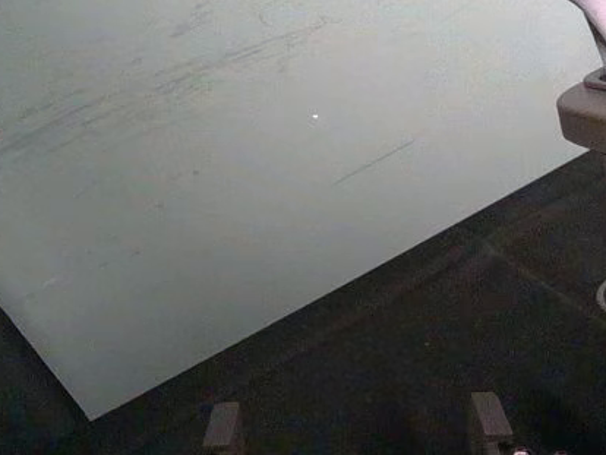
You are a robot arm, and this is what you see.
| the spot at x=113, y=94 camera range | 622 millimetres |
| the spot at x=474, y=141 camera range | 766 millimetres |
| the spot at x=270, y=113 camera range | 674 millimetres |
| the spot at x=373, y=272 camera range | 591 millimetres |
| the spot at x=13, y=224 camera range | 640 millimetres |
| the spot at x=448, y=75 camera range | 721 millimetres |
